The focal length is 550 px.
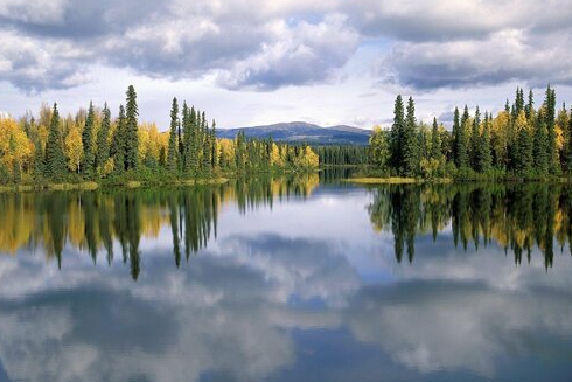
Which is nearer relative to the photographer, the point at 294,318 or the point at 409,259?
the point at 294,318

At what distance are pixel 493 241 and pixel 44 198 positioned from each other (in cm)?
6084

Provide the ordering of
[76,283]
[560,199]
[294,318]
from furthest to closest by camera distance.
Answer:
[560,199] > [76,283] > [294,318]

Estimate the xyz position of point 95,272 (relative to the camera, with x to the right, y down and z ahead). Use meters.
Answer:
(-9.37, 4.02, 26.91)

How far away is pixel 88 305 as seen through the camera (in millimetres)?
21208

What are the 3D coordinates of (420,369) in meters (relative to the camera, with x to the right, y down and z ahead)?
(3.55, 4.71, 14.43)

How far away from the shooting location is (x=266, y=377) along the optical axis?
14.1 m

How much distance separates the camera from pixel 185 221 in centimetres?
4631

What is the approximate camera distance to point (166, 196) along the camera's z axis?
74.5 m

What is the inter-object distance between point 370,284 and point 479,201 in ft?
132

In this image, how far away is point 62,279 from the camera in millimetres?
25681

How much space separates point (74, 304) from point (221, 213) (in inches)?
1319

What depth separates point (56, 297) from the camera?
2254 cm

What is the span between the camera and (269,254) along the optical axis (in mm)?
32082

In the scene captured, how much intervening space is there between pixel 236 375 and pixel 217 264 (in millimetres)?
15005

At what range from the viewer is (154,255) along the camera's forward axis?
3168 centimetres

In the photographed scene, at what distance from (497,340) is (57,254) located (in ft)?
81.7

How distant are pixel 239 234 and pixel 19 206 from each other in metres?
34.4

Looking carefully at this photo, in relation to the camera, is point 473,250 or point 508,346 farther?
point 473,250

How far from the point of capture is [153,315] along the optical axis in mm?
19632

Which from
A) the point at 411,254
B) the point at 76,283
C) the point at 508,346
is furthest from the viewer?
the point at 411,254

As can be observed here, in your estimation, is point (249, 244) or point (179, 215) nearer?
point (249, 244)

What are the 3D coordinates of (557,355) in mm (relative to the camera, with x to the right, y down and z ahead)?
(7585, 4606, 15357)
